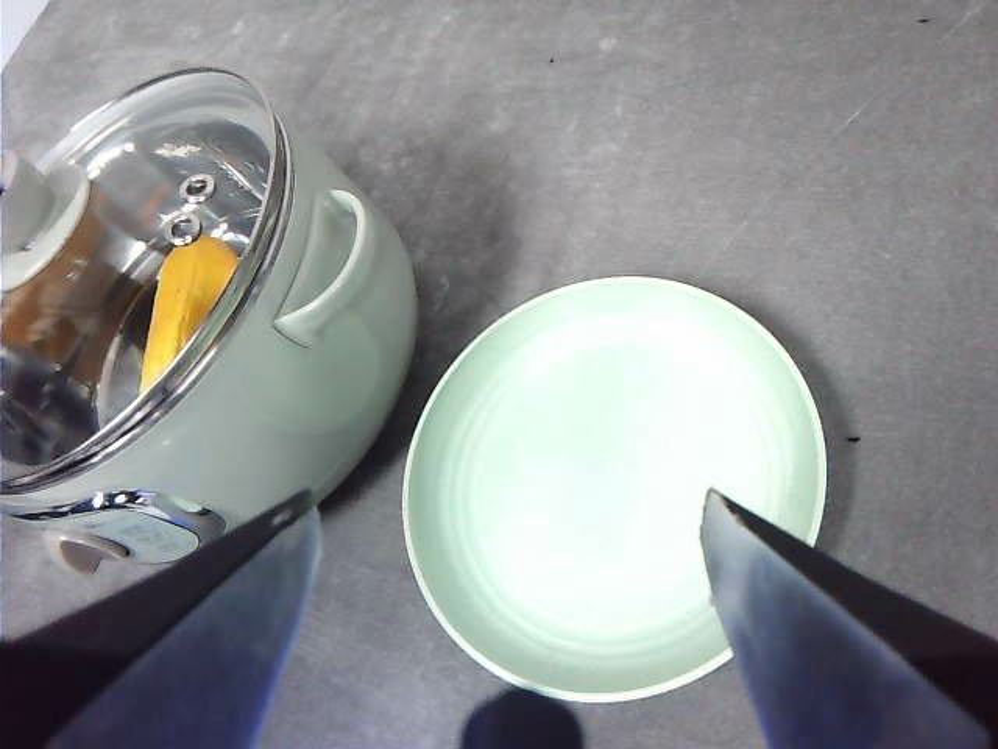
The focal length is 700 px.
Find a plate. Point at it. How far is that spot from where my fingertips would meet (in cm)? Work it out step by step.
Where the fingertips would meet: at (510, 508), depth ~ 13.4 cm
Plate: at (616, 470), depth ~ 34.5 cm
Ahead = object depth - fingertip depth = 34.5 - 13.4 = 21.1 cm
Right of the fingertips ~ 5.2 cm
Down from the fingertips ~ 2.2 cm
Distance = sqrt(ahead**2 + right**2 + down**2) = sqrt(21.1**2 + 5.2**2 + 2.2**2) = 21.8 cm
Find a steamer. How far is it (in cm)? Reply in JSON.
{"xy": [298, 376], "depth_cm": 33.0}
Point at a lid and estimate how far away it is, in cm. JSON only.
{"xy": [158, 252], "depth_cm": 44.5}
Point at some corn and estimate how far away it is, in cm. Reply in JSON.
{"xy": [184, 305], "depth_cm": 39.6}
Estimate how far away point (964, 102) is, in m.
0.36
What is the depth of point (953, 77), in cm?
36.7
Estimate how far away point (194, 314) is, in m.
0.40
